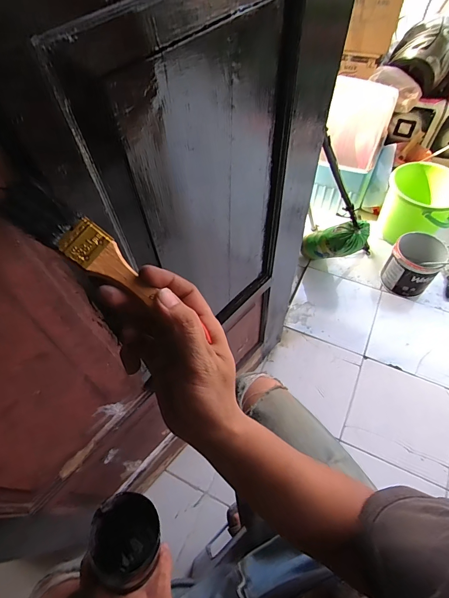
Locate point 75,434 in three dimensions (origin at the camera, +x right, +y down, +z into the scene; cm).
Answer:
(-21.8, 19.9, 48.9)

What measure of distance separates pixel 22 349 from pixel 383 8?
173.0cm

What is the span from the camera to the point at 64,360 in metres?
0.38

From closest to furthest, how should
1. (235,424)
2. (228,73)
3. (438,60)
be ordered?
(235,424)
(228,73)
(438,60)

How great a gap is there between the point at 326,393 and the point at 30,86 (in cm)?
106.9

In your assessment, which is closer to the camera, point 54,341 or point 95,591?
point 54,341

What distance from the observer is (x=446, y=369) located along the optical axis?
3.839ft

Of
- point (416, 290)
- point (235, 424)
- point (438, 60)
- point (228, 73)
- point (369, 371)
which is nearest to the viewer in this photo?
point (235, 424)

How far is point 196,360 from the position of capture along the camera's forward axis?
8.93 inches

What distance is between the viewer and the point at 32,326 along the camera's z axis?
0.31 metres

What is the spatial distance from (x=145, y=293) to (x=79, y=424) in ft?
1.10

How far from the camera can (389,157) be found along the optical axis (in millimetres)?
1414

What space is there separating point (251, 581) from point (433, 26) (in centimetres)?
180.8

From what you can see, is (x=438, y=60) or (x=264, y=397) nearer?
(x=264, y=397)

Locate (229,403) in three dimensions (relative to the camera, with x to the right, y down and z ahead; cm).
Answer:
(0.4, 7.7, 24.6)

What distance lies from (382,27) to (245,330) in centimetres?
139.3

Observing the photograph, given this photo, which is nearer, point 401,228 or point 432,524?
point 432,524

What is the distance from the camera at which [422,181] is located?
133.8cm

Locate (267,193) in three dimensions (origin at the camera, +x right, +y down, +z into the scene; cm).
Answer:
(6.7, -16.6, 52.4)

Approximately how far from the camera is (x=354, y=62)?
145.2cm

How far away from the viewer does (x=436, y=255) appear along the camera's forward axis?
1.22 metres

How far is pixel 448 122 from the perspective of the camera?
4.879 feet

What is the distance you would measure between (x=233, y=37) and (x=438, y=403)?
44.72 inches
